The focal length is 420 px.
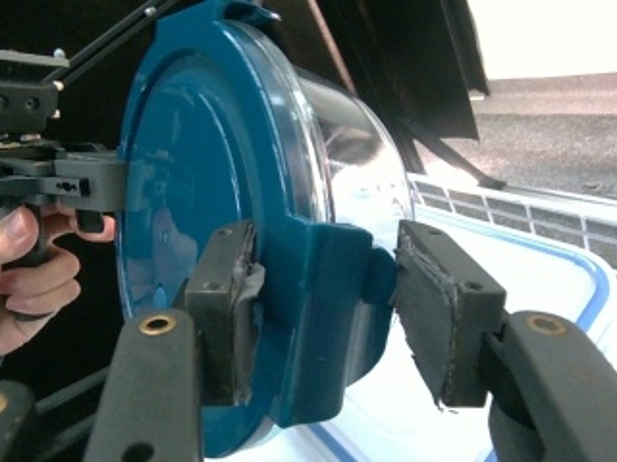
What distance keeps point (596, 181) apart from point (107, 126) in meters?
1.428

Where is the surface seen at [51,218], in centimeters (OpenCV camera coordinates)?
(-16.5, -0.8, 26.1)

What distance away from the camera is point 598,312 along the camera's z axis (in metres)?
0.155

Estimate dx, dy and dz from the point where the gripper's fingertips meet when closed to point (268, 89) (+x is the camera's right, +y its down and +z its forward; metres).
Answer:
(-0.013, -0.039, -0.016)

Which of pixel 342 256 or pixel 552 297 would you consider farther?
pixel 552 297

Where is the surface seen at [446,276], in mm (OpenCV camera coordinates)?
(24, 8, 75)

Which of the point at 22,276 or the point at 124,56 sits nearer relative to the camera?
the point at 22,276

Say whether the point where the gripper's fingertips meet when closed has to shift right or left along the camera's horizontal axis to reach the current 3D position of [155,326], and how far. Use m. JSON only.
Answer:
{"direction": "left", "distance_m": 0.028}

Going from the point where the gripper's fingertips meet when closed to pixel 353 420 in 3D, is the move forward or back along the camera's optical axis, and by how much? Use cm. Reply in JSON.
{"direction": "forward", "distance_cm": 5.6}

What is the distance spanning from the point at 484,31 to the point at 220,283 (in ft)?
6.293

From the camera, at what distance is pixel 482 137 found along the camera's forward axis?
1.681 metres

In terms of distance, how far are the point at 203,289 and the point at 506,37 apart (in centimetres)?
190.4

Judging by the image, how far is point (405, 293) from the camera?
0.093 metres

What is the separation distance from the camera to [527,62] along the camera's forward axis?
165.6 cm

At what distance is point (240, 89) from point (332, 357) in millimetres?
68

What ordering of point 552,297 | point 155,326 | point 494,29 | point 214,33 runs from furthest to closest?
point 494,29 > point 552,297 > point 214,33 > point 155,326

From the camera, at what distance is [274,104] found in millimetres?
95

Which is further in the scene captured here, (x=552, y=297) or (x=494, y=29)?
(x=494, y=29)

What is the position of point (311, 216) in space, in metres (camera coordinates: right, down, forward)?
(0.000, -0.003, 0.091)

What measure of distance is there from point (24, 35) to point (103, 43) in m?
0.167

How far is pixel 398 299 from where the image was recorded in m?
0.098

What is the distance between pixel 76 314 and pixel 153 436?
1342mm

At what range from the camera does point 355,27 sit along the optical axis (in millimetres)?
1340

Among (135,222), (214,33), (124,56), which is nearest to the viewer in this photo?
(214,33)

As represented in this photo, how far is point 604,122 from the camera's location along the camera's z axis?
4.736 feet

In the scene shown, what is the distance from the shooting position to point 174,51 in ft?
0.489

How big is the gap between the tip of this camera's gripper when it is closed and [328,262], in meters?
0.026
